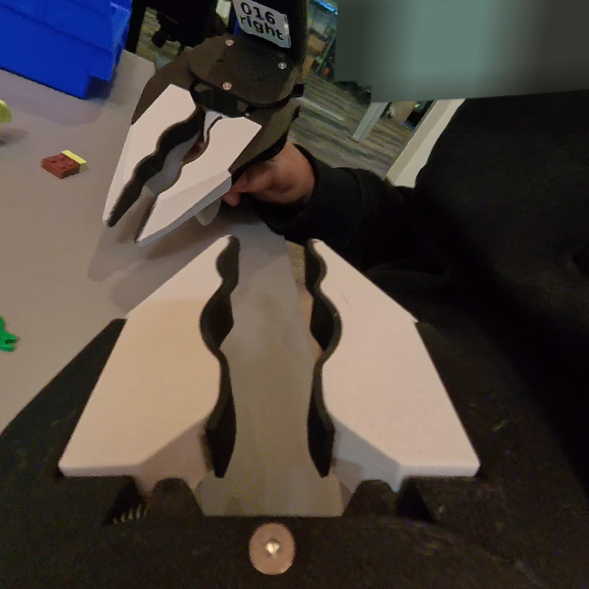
In this picture, how far from the camera is the grey tabletop @ x=14, y=208?
a) 34 cm
b) 22 cm
c) 52 cm
d) 80 cm
b

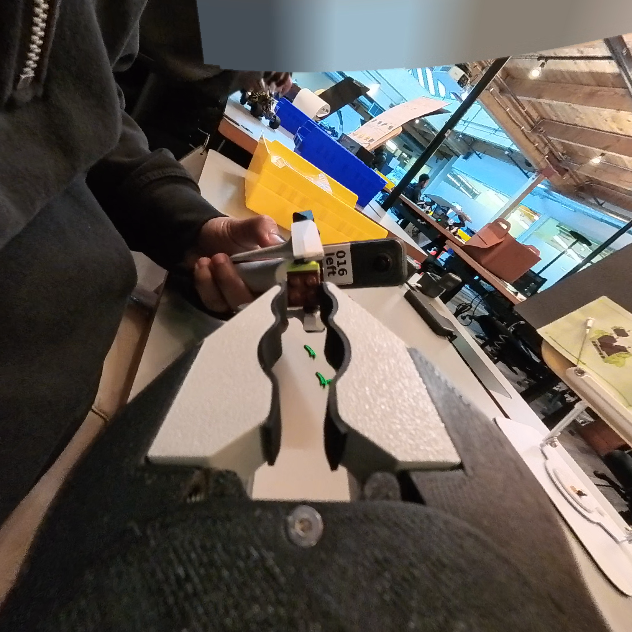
In this picture, how far from the camera is the blue bin @ x=335, y=151?
a) 140 cm
b) 90 cm
b

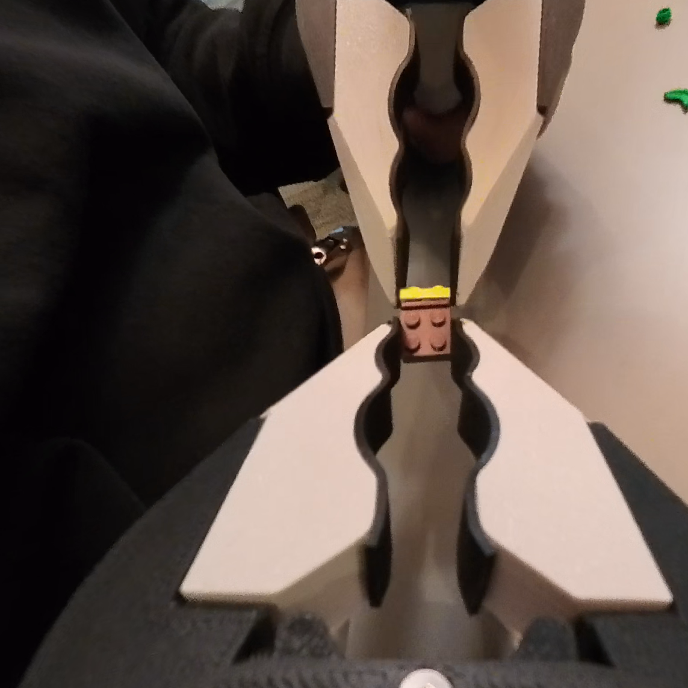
In this picture, how far from the camera is point x=301, y=313?
a) 24 cm
b) 45 cm
c) 83 cm
a

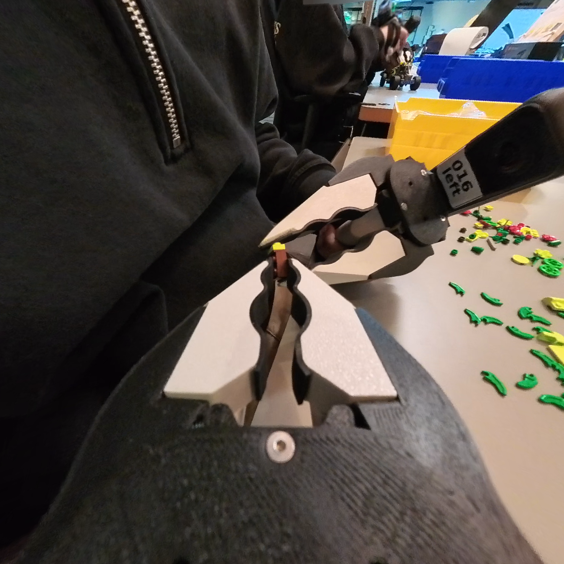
In this picture, how far from the camera is the black zip jacket @ x=120, y=152?
a) 2 cm
b) 5 cm
c) 10 cm
d) 22 cm
c

